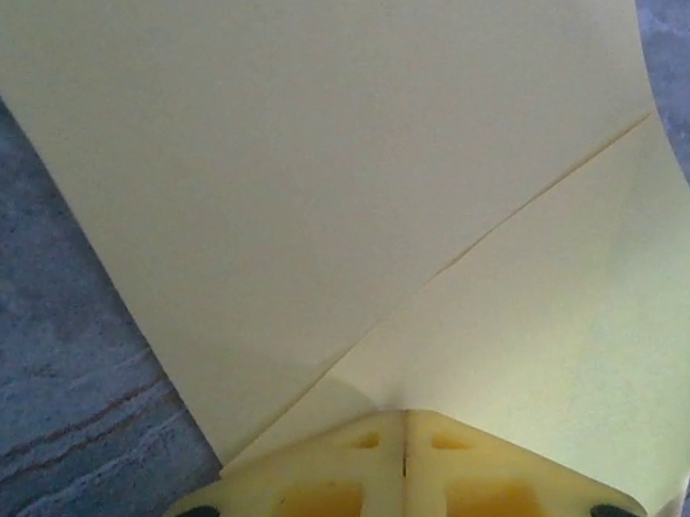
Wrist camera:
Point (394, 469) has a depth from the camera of three inches.
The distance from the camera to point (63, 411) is three inches.
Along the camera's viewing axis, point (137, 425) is three inches out.
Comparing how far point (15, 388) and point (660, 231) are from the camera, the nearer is point (15, 388).
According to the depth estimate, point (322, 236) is three inches from the camera.
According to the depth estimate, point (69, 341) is three inches from the camera.
